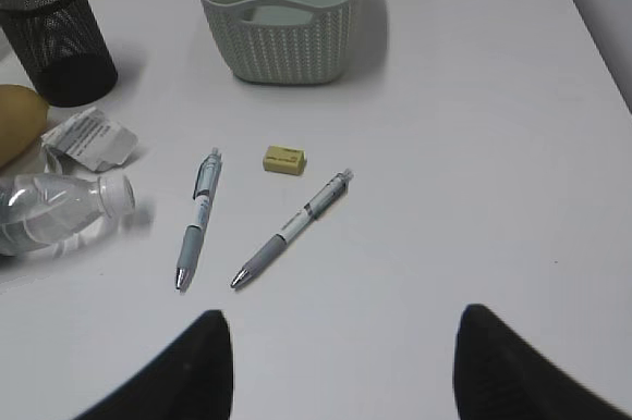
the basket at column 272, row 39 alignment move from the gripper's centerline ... left 0.058 m, up 0.035 m
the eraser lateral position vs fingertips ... left 0.044 m
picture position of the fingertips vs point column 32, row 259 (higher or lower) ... lower
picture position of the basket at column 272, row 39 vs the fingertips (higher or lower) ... higher
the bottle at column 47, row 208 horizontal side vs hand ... left
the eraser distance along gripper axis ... 0.349 m
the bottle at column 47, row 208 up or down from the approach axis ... down
